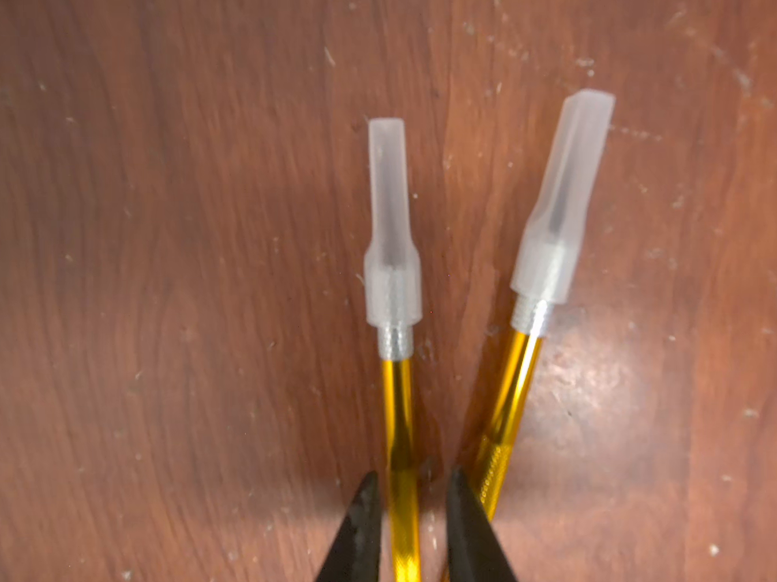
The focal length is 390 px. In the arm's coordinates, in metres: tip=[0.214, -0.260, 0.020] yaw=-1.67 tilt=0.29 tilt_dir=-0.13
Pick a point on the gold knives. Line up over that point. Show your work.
Gold knives: pixel (401, 433)
Going straight down, the gripper lands at: (416, 461)
Offset right in the picture ≈ -0.004 m
Offset up in the picture ≈ 0.010 m
Picture right, in the arm's axes = (cos(yaw), sin(yaw)) = (cos(-1.67), sin(-1.67)) = (-0.099, -0.995)
Picture up, in the arm's axes = (-sin(yaw), cos(yaw)) = (0.995, -0.099)
Move = offset right * picture right + offset up * picture up = -0.004 * (-0.099, -0.995) + 0.010 * (0.995, -0.099) = (0.010, 0.003) m
Goal = tip + move = (0.214, -0.260) + (0.010, 0.003) = (0.224, -0.257) m
Length of the move = sqrt(0.010^2 + 0.003^2) = 0.010 m
Lined up before the move (within 0.02 m)? 0.010 < 0.02, so yes
